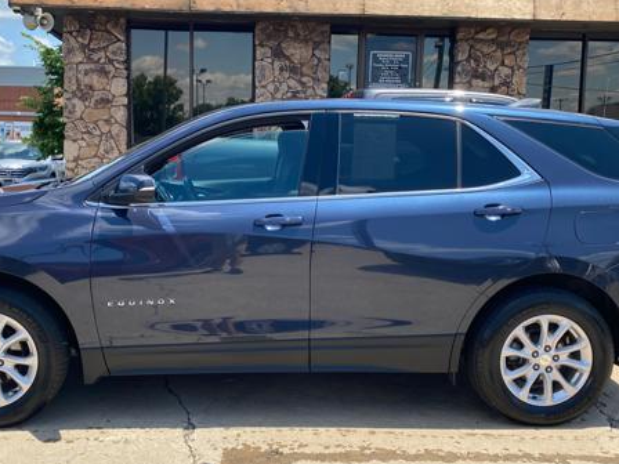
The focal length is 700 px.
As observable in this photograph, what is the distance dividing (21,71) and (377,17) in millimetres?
51128

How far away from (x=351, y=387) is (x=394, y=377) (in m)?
0.38

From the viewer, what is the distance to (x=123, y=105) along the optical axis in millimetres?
9628

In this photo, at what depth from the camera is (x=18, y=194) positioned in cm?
377

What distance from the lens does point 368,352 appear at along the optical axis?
3.88 m

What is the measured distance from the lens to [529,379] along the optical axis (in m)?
3.99

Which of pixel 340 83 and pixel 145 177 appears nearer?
pixel 145 177

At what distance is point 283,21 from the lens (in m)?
9.65

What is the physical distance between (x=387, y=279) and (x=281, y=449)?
1065 mm

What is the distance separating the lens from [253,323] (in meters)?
3.76

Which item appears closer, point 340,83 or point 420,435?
point 420,435

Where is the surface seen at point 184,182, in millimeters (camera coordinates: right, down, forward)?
(-702, -275, 3891)

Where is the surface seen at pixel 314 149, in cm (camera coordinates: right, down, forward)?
(3, -46, 393)

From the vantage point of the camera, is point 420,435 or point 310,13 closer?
point 420,435

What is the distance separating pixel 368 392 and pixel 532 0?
690cm

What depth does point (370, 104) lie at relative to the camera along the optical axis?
4068mm

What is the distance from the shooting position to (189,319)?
3.71 metres

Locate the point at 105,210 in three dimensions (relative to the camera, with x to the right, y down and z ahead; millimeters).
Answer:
(-1090, -115, 3682)

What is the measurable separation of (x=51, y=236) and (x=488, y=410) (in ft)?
9.00

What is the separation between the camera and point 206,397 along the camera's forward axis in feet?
14.2

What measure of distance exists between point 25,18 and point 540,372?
27.6 feet
